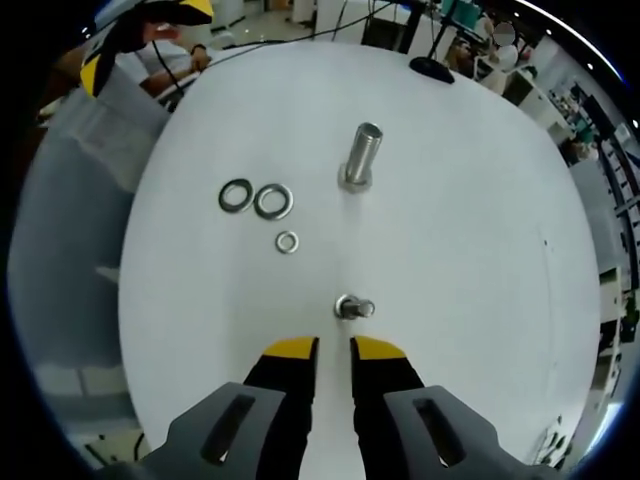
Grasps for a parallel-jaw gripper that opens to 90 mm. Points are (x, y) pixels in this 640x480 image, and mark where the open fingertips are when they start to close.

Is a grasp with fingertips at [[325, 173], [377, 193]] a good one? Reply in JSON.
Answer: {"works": false, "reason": "misses"}

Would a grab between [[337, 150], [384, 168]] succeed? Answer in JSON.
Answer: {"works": true}

